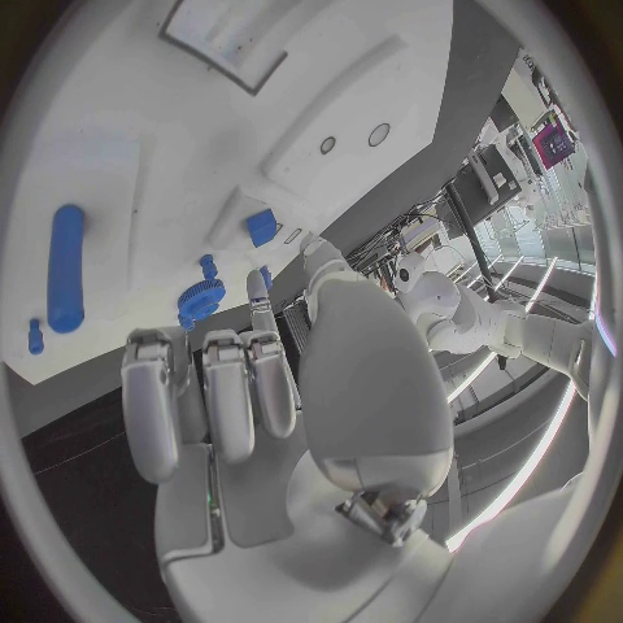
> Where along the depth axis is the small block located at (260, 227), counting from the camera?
12.7 centimeters
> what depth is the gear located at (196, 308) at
18.1 centimeters
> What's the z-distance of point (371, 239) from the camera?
50.5 centimeters
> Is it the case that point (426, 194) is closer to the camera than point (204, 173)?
no
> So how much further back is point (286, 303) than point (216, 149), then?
63.0 centimeters
